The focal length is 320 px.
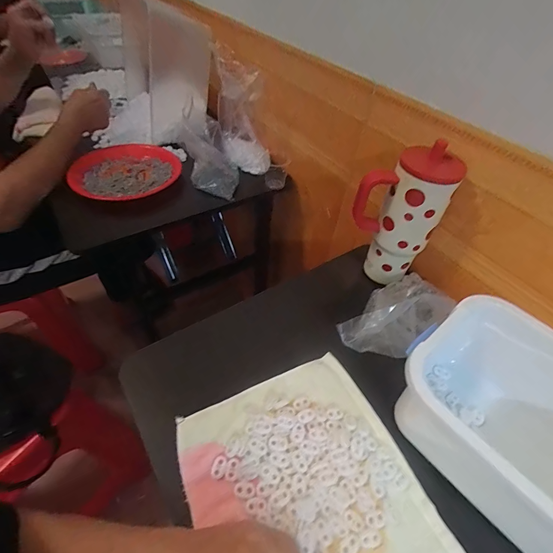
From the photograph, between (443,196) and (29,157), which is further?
(29,157)

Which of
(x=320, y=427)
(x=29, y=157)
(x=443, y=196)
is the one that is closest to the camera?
(x=320, y=427)

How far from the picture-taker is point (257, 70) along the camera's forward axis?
0.67m

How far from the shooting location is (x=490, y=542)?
0.36m

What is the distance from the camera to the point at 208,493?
0.34 meters

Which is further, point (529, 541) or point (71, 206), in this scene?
point (71, 206)

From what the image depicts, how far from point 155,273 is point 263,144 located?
0.58 meters

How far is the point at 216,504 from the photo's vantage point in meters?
0.34

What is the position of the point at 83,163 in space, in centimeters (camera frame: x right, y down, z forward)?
(-48.4, -28.4, 80.7)

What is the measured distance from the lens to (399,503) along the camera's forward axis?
34.2 centimetres

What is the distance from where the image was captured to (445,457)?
1.285 feet

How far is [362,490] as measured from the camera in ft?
1.14

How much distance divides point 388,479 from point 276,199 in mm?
627

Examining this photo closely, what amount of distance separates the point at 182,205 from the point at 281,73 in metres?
0.38

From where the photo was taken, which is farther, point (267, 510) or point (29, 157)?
point (29, 157)

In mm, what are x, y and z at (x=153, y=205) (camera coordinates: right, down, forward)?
(-298, -171, 779)

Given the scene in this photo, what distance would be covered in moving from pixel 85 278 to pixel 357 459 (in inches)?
39.44

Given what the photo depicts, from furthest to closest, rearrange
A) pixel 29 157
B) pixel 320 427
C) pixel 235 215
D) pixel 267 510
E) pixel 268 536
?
pixel 235 215 > pixel 29 157 > pixel 320 427 > pixel 267 510 > pixel 268 536

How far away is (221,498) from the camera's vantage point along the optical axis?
1.112 ft

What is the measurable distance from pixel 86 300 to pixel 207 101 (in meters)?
0.77

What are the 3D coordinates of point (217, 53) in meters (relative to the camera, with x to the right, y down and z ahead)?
(-0.137, -0.518, 0.748)

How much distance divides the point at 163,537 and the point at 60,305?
3.313 feet

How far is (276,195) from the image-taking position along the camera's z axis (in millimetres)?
796
